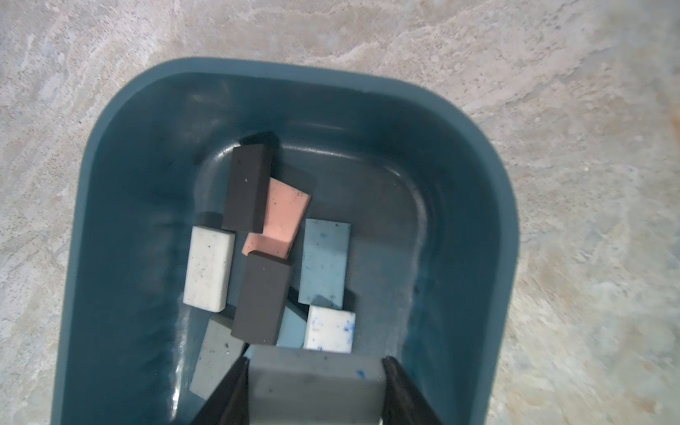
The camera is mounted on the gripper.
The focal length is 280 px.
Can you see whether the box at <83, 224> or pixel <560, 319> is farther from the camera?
Pixel <560, 319> is the more distant one.
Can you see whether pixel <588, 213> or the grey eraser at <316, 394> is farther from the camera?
Pixel <588, 213> is the more distant one.
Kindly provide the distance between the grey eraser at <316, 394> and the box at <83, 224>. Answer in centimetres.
Estimated: 11.1 cm.
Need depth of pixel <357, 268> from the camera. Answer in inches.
The depth is 6.2 in.
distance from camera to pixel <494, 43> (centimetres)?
About 15.4 cm.
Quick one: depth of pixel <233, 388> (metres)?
It's 0.075 m away.
